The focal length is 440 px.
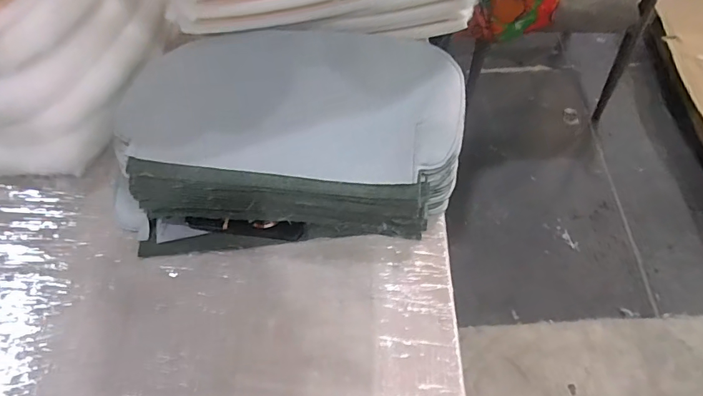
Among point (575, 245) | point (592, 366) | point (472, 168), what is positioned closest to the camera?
point (592, 366)

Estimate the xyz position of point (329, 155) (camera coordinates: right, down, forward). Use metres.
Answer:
(-0.028, -0.055, 0.578)

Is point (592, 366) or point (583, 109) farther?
point (583, 109)

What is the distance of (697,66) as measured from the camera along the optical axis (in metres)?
1.465

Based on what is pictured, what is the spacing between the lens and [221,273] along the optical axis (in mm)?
584

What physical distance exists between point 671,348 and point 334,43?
1.218 metres

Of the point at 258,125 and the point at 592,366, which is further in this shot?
the point at 592,366

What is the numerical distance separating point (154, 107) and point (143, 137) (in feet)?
0.163

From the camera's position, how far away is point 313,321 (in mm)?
538

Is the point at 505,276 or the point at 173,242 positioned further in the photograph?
the point at 505,276

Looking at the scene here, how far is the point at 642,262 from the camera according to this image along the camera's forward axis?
133.1 centimetres

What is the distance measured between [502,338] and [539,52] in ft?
3.562

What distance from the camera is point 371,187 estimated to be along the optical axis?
54.8 centimetres

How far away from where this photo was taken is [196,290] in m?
0.571

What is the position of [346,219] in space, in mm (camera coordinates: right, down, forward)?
(-6, 28, 572)

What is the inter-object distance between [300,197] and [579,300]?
1.051 meters

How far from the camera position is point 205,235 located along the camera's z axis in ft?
2.009

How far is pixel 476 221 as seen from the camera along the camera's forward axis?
1.444 meters

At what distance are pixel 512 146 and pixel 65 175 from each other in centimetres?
131.8

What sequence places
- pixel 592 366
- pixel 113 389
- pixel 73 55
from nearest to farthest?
pixel 113 389 < pixel 73 55 < pixel 592 366

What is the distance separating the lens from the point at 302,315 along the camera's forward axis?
1.786 feet

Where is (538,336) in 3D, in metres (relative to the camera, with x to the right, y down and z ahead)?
(0.529, 0.393, 1.253)

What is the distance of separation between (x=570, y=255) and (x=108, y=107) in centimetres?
127.2
